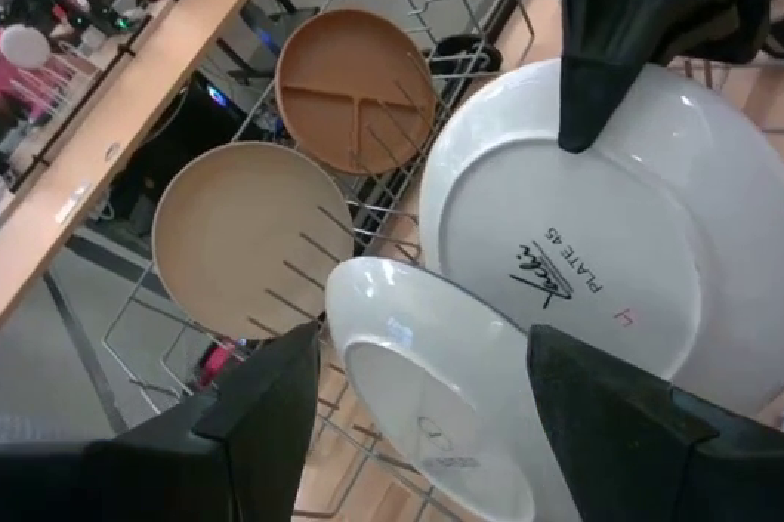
Suppose the white plate at (638,243) gets flicked horizontally so it crosses the whole picture before leaving. Does it go left or right?
left
To slide the tan plate at (244,197) to the horizontal centre of the photo, which way should it move, left or right?
right
